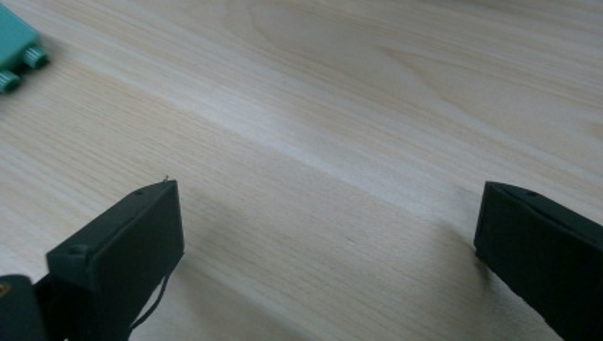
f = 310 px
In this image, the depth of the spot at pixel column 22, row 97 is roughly 133 mm.
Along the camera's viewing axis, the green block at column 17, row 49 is 127 mm out.
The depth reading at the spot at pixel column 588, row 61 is 135 mm.
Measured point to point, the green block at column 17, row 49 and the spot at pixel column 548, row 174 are 213 mm apart.
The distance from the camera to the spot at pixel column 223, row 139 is 121 mm.
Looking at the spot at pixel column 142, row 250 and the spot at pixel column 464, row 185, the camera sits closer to the spot at pixel column 142, row 250.
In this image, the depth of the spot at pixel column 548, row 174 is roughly 111 mm.
